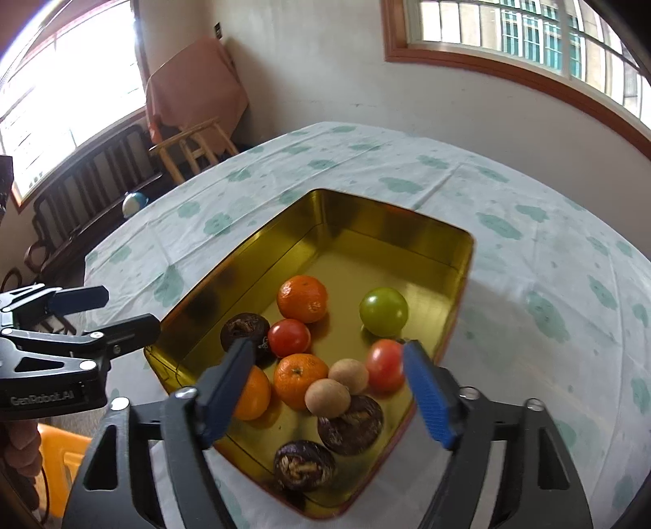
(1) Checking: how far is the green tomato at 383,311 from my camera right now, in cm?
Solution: Relative to the camera, the green tomato at 383,311 sits at a depth of 17.2 centimeters.
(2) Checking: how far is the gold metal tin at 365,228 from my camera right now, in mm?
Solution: The camera sees the gold metal tin at 365,228 at a depth of 261 millimeters.
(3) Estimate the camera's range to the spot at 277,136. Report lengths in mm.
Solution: The spot at 277,136 lies at roughly 1738 millimeters from the camera.
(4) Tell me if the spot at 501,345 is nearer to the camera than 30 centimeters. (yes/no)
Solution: Yes.
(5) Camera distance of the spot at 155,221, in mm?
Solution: In this image, the depth of the spot at 155,221 is roughly 368 millimeters.
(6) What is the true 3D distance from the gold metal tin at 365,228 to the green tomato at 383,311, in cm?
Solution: The 3D distance between the gold metal tin at 365,228 and the green tomato at 383,311 comes to 11.7 centimeters.
